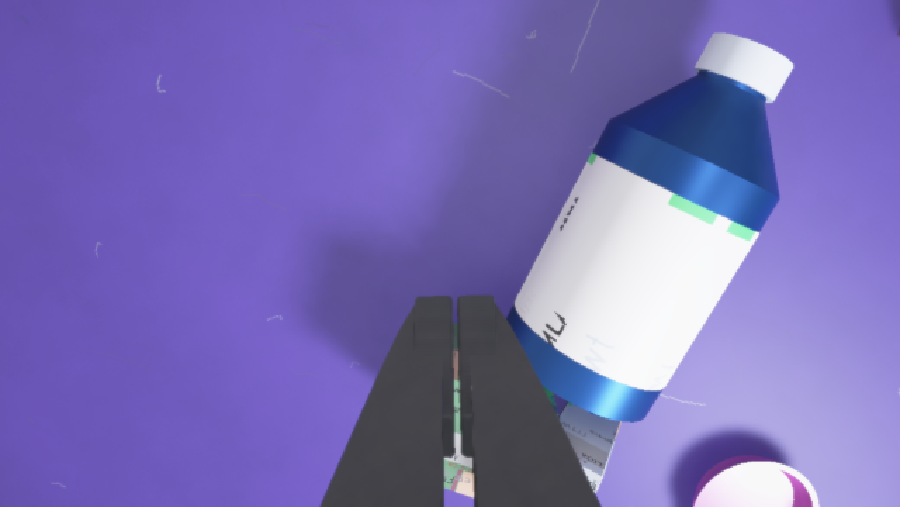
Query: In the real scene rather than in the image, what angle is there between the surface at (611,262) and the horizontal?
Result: 30 deg
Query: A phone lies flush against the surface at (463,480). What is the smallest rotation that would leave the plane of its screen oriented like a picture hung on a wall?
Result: 90 deg
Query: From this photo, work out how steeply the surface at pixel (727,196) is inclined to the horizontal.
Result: 9 deg
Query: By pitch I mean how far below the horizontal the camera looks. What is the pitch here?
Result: 75 deg
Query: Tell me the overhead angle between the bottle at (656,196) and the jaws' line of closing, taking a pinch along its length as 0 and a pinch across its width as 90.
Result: 64 deg
